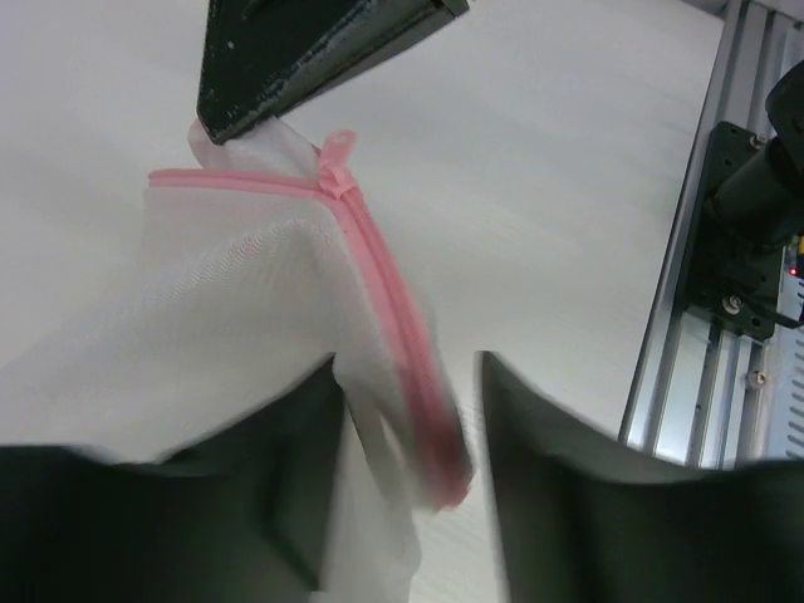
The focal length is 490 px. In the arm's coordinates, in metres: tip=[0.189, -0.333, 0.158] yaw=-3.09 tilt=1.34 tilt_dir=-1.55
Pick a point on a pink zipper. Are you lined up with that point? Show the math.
Pink zipper: pixel (336, 189)
Spot straight below the gripper: (377, 449)
Error right in the picture: about -0.024 m
Error up in the picture: about 0.031 m
Picture right, in the arm's axes = (cos(yaw), sin(yaw)) = (cos(-3.09), sin(-3.09)) = (-0.999, -0.052)
Picture up, in the arm's axes = (-sin(yaw), cos(yaw)) = (0.052, -0.999)
Move = error right * picture right + error up * picture up = -0.024 * (-0.999, -0.052) + 0.031 * (0.052, -0.999) = (0.026, -0.030) m
Goal = tip + move = (0.189, -0.333) + (0.026, -0.030) = (0.215, -0.363) m
Length of the move = sqrt(0.026^2 + (-0.030)^2) = 0.040 m
Lined up (within 0.02 m)? 0.040 >= 0.02, so no
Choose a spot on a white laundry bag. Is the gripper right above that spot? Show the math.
White laundry bag: pixel (141, 371)
Spot straight below the gripper: (377, 449)
Error right in the picture: about -0.132 m
Error up in the picture: about 0.036 m
Picture right, in the arm's axes = (cos(yaw), sin(yaw)) = (cos(-3.09), sin(-3.09)) = (-0.999, -0.052)
Picture up, in the arm's axes = (-sin(yaw), cos(yaw)) = (0.052, -0.999)
Move = error right * picture right + error up * picture up = -0.132 * (-0.999, -0.052) + 0.036 * (0.052, -0.999) = (0.134, -0.029) m
Goal = tip + move = (0.189, -0.333) + (0.134, -0.029) = (0.323, -0.362) m
Length of the move = sqrt(0.134^2 + (-0.029)^2) = 0.137 m
Lined up (within 0.02 m)? 0.137 >= 0.02, so no
